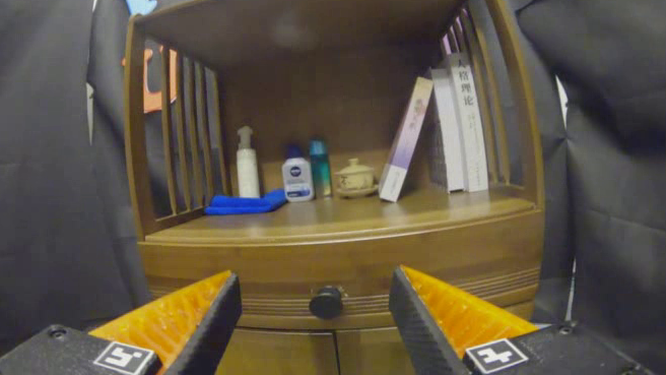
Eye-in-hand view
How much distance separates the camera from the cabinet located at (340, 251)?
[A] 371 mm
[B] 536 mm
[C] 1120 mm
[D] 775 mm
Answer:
[A] 371 mm
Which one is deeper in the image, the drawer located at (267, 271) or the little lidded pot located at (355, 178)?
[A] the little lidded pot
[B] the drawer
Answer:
[A] the little lidded pot
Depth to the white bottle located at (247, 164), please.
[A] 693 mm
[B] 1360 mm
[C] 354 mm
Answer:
[A] 693 mm
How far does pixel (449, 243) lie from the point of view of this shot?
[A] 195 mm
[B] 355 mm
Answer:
[B] 355 mm
